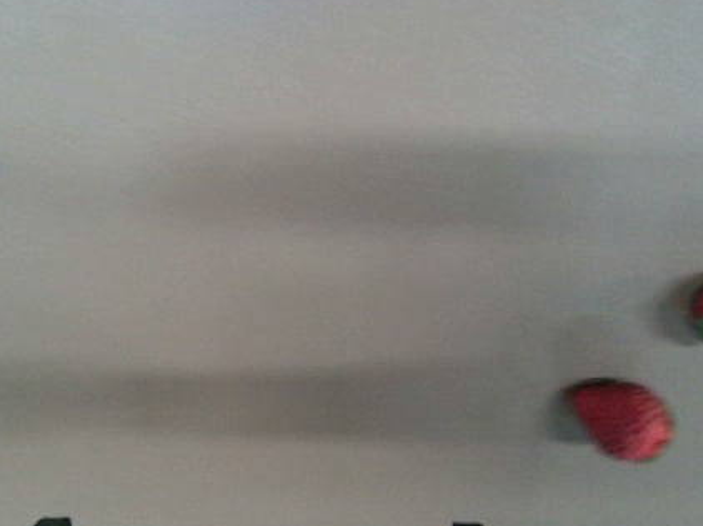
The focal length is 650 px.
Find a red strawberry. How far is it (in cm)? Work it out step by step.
Pixel: (627, 418)
Opposite edges: (591, 437), (652, 393)
Span in the image = sqrt((652 - 591)^2 + (437 - 393)^2) = 75 px
Real span ≈ 3.0 cm
Distance = focal length * real span / span in the image = 650 * 3.0 / 75 = 26.0 cm
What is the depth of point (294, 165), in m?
0.236
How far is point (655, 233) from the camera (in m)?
0.256
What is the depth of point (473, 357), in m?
0.268
